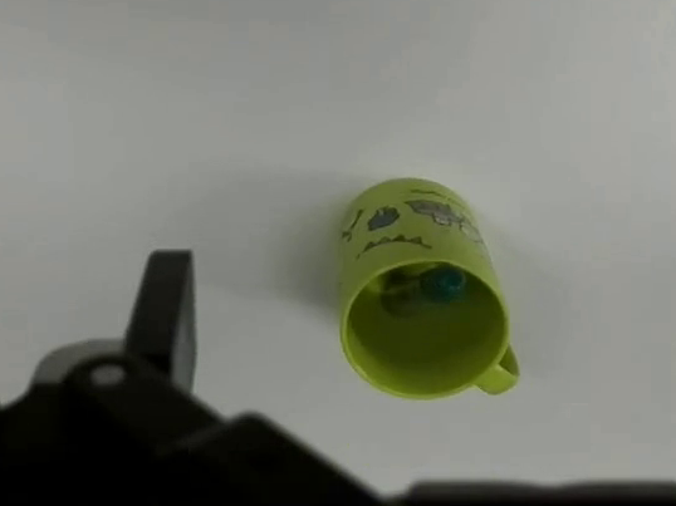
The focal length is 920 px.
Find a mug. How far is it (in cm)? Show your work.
Pixel: (416, 299)
Opposite edges: (416, 178), (432, 397)
Size in pixels = √((432 - 416)² + (397 - 178)²) = 220 px
Real size ≈ 12.0 cm
Depth = focal length × real size / size in pixels = 920 × 12.0 / 220 = 50.2 cm
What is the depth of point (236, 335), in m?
0.580
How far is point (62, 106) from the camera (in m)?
0.520
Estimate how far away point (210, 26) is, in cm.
49.6
